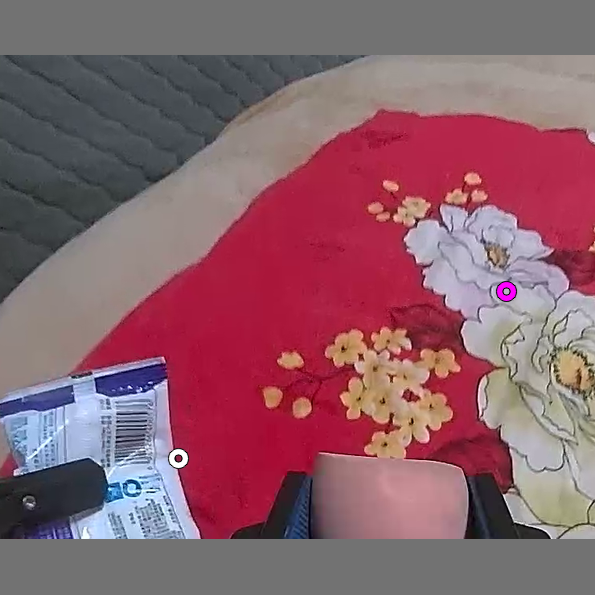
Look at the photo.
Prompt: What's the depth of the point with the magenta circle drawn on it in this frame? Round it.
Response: It's about 36 centimeters away.

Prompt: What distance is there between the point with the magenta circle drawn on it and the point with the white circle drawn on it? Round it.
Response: Roughly 27 centimeters.

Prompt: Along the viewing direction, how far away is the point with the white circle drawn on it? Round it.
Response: 28 centimeters or so.

